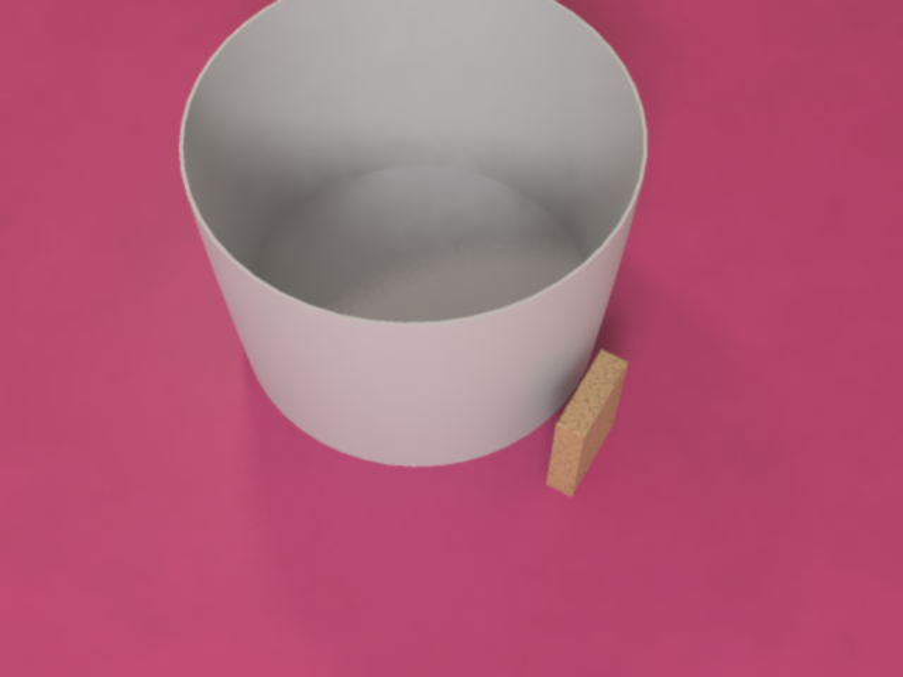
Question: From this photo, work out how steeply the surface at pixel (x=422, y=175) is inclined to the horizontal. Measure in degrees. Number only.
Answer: 0

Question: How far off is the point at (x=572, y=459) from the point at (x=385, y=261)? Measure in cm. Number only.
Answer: 18

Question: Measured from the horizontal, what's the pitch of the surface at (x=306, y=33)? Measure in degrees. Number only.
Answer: 88

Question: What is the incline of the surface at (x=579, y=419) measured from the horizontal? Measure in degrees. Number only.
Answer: 0

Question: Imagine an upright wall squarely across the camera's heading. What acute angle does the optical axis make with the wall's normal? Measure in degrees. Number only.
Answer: 59

